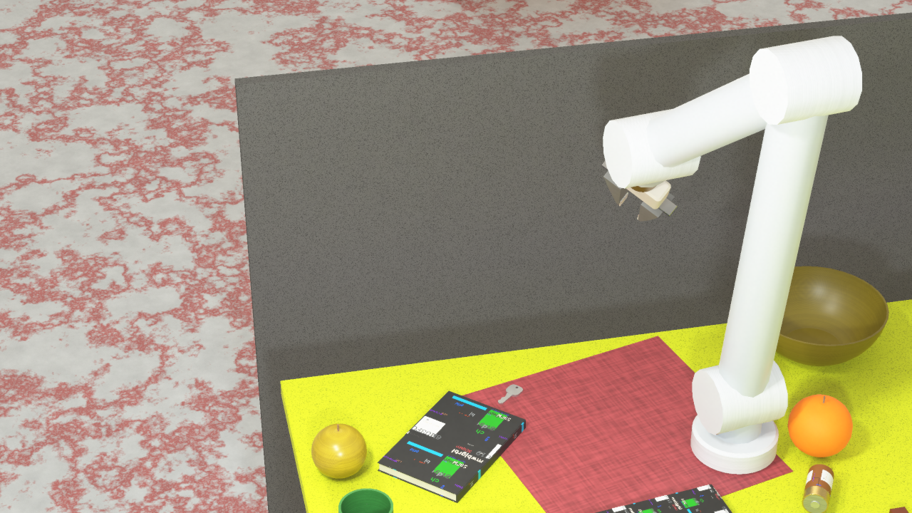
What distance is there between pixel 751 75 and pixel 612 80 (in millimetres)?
653

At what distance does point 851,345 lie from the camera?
2386 mm

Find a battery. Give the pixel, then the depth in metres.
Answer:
(818, 489), 2.194 metres

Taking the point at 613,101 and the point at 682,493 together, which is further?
the point at 613,101

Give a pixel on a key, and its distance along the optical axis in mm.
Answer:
[511,392], 2404 mm

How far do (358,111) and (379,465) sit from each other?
21.95 inches

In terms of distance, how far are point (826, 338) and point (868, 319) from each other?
6.5 cm

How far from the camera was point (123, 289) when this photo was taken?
421.3 centimetres

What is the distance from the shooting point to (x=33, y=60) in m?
5.224

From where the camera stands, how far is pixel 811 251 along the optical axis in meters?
2.864

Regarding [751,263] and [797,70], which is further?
[751,263]

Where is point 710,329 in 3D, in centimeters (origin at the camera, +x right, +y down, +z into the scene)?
(37.0, 10.6, 253.6)

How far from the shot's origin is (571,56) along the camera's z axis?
8.422 ft

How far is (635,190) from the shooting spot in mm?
2295

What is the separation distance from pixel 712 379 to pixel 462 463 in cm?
34.0

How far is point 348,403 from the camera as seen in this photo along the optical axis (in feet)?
7.842

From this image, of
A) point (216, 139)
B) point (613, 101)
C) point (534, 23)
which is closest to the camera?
point (613, 101)

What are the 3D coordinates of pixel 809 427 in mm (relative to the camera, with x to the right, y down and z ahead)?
(457, 222, 2255)

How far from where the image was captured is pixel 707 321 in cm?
289.9
